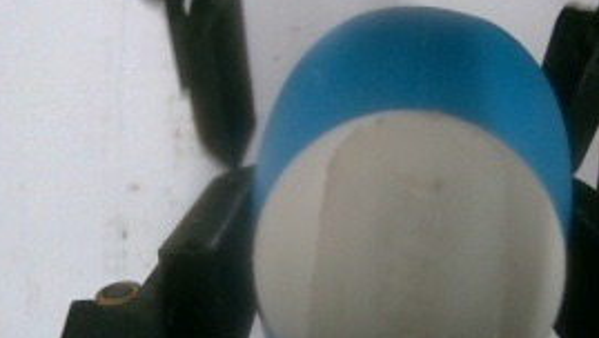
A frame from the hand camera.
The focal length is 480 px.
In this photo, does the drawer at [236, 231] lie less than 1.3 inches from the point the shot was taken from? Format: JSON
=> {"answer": null}
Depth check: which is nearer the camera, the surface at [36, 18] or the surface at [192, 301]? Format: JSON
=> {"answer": "surface at [192, 301]"}
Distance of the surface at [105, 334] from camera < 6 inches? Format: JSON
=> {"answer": true}
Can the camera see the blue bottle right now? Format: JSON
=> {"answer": true}
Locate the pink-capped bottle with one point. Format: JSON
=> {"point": null}
